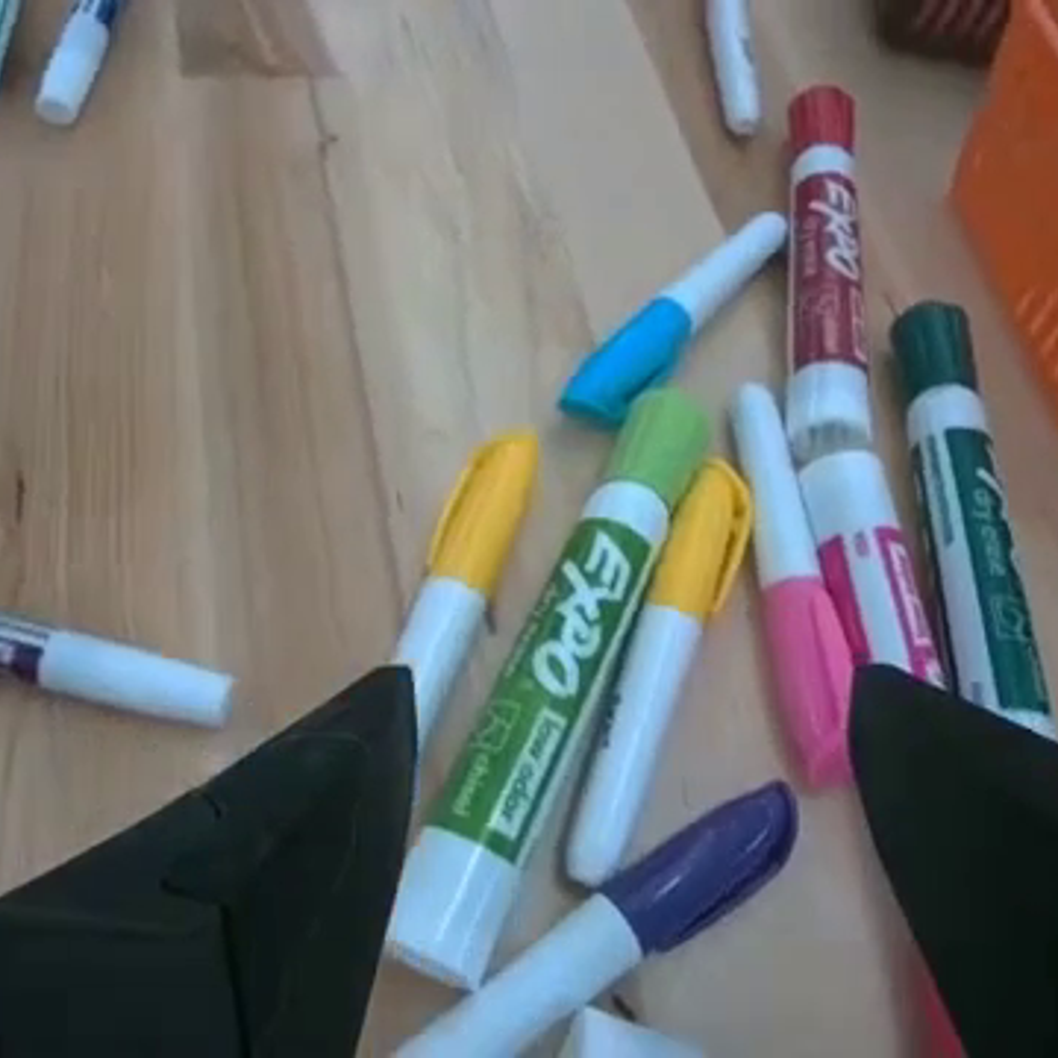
Listing the green marker seen at (462, 871) and the blue marker seen at (633, 365) by position from left to right, someone accidentally reversed the order. Which ended up first, the blue marker seen at (633, 365) or the green marker seen at (462, 871)? the blue marker
To pass between the green marker seen at (462, 871) and the blue marker seen at (633, 365) without going around either, which side of the blue marker seen at (633, 365) should the fingers skim past, left or right? left
